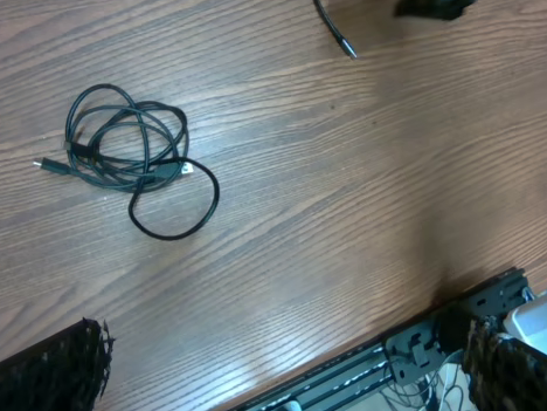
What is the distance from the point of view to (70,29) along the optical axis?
42.1cm

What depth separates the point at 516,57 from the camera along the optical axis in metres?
0.561

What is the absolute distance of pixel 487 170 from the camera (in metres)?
0.548

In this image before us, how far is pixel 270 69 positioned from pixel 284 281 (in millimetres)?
264

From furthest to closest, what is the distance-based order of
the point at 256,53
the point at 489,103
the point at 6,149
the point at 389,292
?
the point at 489,103 → the point at 389,292 → the point at 256,53 → the point at 6,149

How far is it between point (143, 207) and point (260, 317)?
0.627ft

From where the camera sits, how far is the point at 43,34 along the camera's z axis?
16.36 inches

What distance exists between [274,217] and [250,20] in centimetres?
24.3

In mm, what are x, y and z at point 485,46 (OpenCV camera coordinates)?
(316, -237, 547)

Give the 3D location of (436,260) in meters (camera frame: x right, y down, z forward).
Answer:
(0.232, 0.078, 0.527)

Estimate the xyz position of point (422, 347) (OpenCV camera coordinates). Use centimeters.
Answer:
(19.6, 18.6, 48.7)

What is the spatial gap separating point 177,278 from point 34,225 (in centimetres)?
15.9

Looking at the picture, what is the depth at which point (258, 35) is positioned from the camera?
1.540 ft

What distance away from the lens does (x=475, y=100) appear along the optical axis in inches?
21.36

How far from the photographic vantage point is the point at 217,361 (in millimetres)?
456

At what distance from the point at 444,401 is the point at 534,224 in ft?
0.989

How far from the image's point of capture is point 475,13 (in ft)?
1.784

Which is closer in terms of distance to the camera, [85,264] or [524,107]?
[85,264]

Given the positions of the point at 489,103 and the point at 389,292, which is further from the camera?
the point at 489,103

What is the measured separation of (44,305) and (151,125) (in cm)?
22.4

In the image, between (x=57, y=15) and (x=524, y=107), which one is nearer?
(x=57, y=15)

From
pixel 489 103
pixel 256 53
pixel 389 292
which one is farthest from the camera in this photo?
pixel 489 103

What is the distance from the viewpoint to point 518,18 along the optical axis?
0.562m
